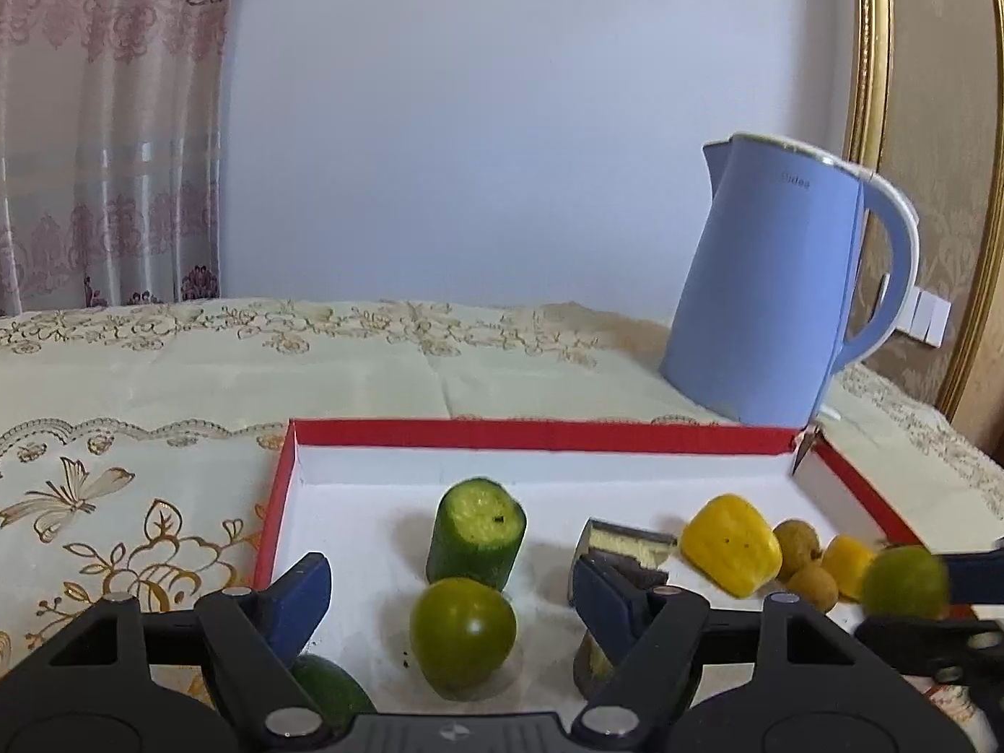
Query: If the photo were read like a map with north at the top, which of the blue kettle or the fruit seen at (463,629) would be further north?
Result: the blue kettle
Query: Measuring in pixels up from the bottom edge of the photo, is the fruit seen at (463,629) at a greater height than the blue kettle?
Result: no
Query: To set a cup down right next to the blue kettle, which side of the image should it go on, right or left?
Result: right
Query: Suppose we store range-from-camera for the blue kettle and the fruit seen at (463,629). Which gets the minimum of the two ranges, the blue kettle or the fruit seen at (463,629)?
Result: the fruit
Query: Sweeping the blue kettle farther from the fruit seen at (463,629): fingers go on which side of the blue kettle, right or left, in the camera view?
Result: left
Query: Would the blue kettle need a longer hook than the fruit seen at (463,629) to pull it in to the camera?
Result: yes
